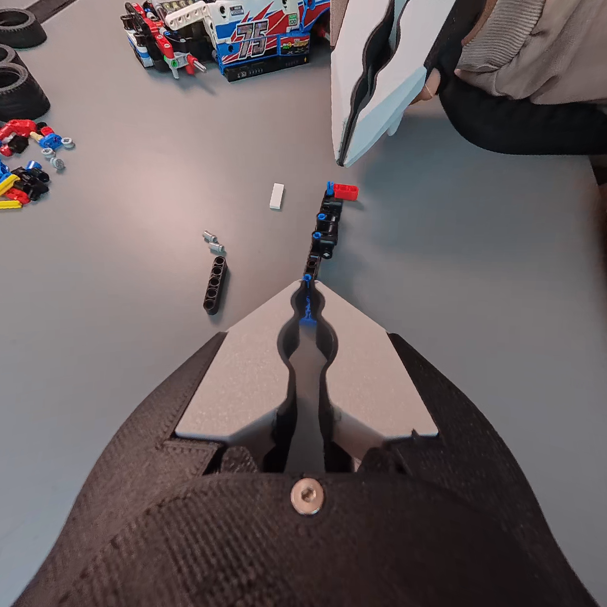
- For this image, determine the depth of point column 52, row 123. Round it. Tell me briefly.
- 9 inches.
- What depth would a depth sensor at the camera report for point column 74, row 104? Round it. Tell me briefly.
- 10 inches.
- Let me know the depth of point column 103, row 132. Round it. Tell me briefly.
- Around 9 inches.
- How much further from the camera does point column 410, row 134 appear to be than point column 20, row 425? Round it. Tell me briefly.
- Roughly 5 inches.
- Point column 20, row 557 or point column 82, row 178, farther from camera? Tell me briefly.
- Point column 82, row 178 sits farther back.
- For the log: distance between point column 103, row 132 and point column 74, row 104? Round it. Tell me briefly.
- That's roughly 2 inches.
